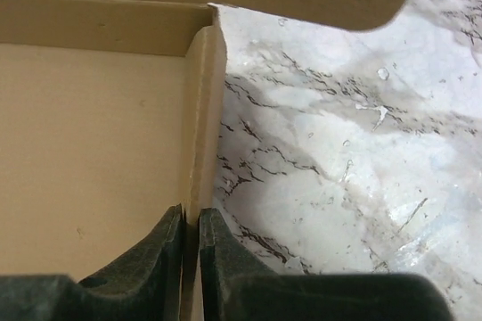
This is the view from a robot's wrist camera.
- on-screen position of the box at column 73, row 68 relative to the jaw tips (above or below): above
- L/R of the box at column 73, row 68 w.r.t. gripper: left
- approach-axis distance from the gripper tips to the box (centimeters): 8.7
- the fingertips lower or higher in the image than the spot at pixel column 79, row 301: higher
